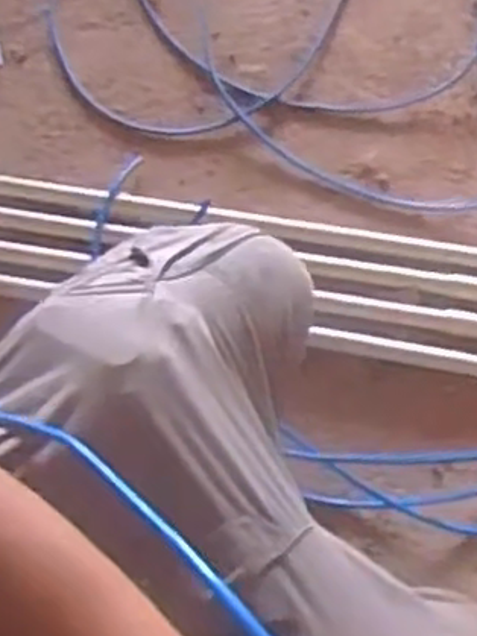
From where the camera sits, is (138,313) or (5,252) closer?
(138,313)

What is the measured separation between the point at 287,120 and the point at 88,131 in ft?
0.76

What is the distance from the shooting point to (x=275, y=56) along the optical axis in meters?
1.20

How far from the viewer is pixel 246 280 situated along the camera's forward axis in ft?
2.49

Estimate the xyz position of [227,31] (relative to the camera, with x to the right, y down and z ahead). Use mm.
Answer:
(-15, -353, 1222)

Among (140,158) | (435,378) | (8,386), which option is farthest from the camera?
(140,158)

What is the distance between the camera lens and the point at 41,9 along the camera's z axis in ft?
4.07

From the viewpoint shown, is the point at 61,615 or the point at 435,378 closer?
the point at 61,615

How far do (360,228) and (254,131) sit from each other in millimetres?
177

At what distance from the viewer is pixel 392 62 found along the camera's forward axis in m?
1.19

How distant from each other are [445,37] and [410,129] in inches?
5.69

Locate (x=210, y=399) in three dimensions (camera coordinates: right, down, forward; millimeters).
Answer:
(-18, 53, 671)

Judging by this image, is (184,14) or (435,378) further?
(184,14)

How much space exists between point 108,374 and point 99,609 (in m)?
0.21

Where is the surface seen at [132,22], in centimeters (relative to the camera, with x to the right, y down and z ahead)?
(-13.0, -36.5, 123.0)

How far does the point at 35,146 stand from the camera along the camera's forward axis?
1.16 meters

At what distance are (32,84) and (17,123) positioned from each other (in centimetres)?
6.5

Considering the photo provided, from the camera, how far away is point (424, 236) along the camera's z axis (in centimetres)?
107.5

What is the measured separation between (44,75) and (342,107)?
362 millimetres

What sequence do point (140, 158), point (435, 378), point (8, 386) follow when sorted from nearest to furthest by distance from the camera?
point (8, 386), point (435, 378), point (140, 158)

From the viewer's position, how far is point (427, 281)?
3.423 ft

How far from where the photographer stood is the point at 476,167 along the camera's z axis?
3.668 feet

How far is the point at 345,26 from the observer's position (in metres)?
1.22
